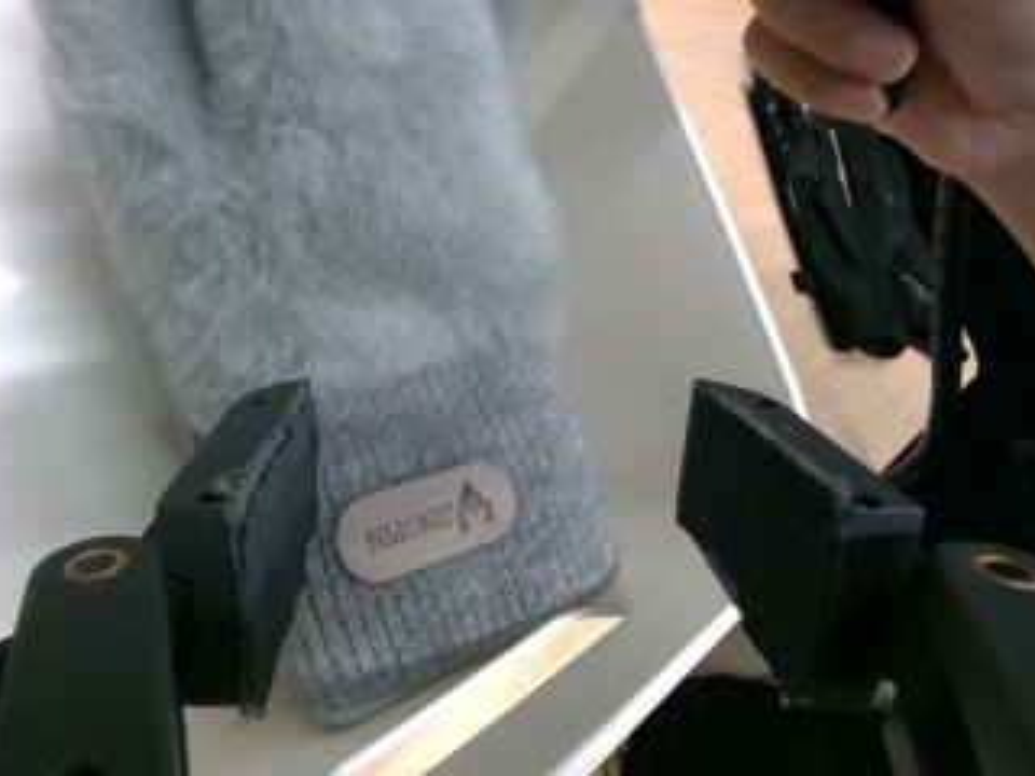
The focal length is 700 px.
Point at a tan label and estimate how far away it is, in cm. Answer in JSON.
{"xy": [428, 522], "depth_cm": 15.5}
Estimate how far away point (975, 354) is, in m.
0.593
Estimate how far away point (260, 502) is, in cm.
7.4
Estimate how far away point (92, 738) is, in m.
0.043
